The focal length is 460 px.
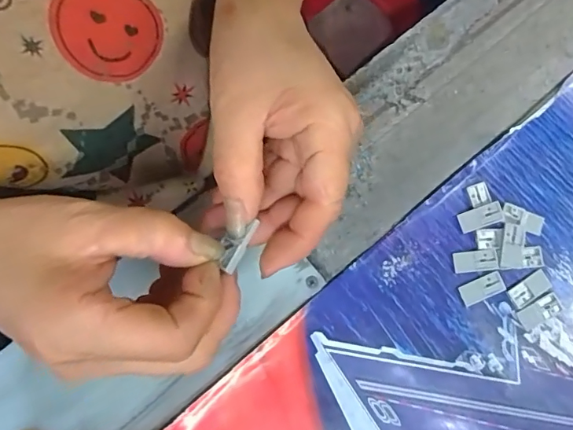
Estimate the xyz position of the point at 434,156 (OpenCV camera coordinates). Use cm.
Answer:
(10.4, -4.0, 30.4)

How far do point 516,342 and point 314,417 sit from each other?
0.132m

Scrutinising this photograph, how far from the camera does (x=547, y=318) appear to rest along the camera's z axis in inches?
10.57

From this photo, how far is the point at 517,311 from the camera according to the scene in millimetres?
272

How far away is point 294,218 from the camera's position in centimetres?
20.8

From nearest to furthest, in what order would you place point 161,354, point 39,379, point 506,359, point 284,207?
1. point 161,354
2. point 284,207
3. point 506,359
4. point 39,379

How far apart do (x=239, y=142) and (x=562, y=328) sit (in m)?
0.228

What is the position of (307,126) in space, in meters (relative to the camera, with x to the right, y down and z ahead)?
(0.011, -0.039, 0.199)

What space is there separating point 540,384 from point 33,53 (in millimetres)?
323

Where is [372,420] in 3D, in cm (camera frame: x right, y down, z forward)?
(5.3, 12.3, 27.3)

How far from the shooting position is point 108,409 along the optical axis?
0.289m

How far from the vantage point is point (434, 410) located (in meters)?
0.270

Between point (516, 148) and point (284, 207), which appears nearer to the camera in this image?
point (284, 207)

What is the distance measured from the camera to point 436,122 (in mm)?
307

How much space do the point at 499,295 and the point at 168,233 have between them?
0.666 feet

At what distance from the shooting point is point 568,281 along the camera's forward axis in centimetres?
27.2

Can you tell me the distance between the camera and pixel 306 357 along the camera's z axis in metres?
0.286

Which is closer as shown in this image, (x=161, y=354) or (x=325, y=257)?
(x=161, y=354)

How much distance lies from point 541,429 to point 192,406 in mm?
209

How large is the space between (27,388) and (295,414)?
0.512ft

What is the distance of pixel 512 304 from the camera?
0.897 ft

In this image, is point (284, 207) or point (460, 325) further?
point (460, 325)

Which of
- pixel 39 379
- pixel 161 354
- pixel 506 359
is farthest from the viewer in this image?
pixel 39 379
